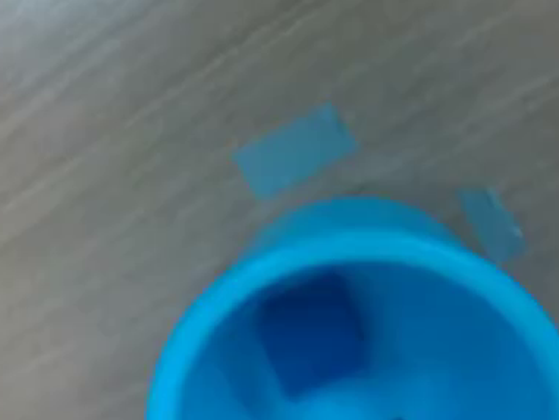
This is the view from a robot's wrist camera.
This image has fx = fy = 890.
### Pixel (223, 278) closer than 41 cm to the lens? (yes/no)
yes

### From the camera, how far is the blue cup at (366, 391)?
27.6 cm

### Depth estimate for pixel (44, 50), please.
25.7 cm

